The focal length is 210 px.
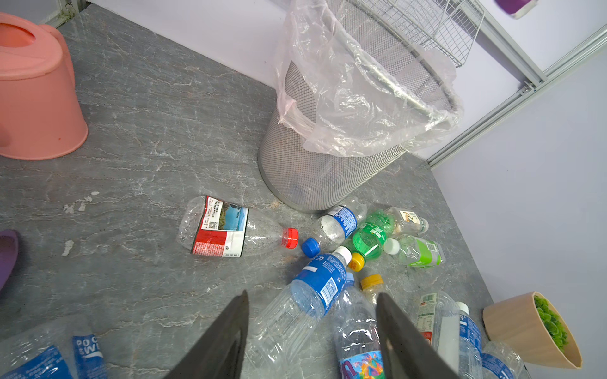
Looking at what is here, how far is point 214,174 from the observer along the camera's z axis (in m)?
0.384

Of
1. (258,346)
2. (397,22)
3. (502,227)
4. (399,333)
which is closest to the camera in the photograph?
(399,333)

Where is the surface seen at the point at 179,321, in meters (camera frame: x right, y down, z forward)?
(-0.156, 0.154, 0.260)

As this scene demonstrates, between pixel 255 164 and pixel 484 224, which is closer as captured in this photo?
pixel 255 164

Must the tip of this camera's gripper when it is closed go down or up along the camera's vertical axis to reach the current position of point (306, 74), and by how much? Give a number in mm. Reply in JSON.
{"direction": "up", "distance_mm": 160}

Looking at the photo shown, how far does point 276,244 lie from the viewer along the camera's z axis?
1.115ft

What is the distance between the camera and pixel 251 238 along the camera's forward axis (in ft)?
1.020

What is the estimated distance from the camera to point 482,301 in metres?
0.596

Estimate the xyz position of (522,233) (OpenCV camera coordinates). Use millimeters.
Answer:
(645, 132, 641)

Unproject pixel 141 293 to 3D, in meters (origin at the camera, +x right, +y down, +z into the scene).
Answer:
(-0.199, 0.121, 0.256)

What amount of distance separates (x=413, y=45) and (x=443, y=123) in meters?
0.225

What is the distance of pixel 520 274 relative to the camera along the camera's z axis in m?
0.619

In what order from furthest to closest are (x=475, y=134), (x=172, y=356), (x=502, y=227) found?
(x=475, y=134)
(x=502, y=227)
(x=172, y=356)

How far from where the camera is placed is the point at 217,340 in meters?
0.067

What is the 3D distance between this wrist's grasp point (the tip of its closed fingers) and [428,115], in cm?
22.5

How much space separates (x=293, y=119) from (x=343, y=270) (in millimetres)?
231

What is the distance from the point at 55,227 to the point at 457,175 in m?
1.066

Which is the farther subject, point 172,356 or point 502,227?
point 502,227

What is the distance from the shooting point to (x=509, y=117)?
74.2 centimetres

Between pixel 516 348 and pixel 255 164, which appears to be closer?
pixel 255 164

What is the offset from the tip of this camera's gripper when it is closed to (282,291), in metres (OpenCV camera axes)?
(-0.036, 0.094, 0.220)

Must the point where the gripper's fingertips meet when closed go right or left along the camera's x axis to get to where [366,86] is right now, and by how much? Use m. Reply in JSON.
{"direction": "right", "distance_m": 0.062}

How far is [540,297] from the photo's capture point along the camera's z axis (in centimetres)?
49.8

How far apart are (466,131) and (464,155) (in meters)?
0.086

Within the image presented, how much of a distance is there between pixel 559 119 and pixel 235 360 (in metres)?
0.990

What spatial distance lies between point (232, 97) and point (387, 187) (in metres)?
0.490

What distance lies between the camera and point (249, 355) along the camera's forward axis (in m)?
0.278
